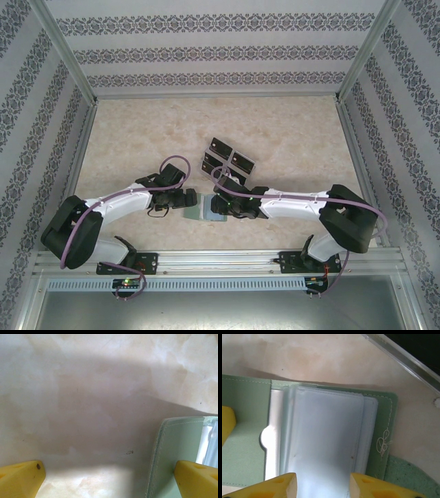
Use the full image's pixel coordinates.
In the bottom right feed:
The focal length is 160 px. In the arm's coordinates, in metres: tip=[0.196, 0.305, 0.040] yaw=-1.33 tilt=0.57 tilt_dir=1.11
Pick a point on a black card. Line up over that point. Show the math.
Black card: pixel (419, 339)
Going straight down, the gripper lands at: (337, 466)
Error right in the picture ≈ 0.047 m
Error up in the picture ≈ 0.076 m
Picture right, in the arm's axes = (cos(yaw), sin(yaw)) = (cos(-1.33), sin(-1.33)) = (0.238, -0.971)
Picture up, in the arm's axes = (-sin(yaw), cos(yaw)) = (0.971, 0.238)
Move = error right × picture right + error up × picture up = 0.047 × (0.238, -0.971) + 0.076 × (0.971, 0.238) = (0.085, -0.028) m
Target = tip + move = (0.196, 0.305) + (0.085, -0.028) = (0.281, 0.277) m
Distance to move = √(0.085² + (-0.028)²) = 0.089 m
Lined up before moving (within 0.02 m)? 0.089 ≥ 0.02, so no
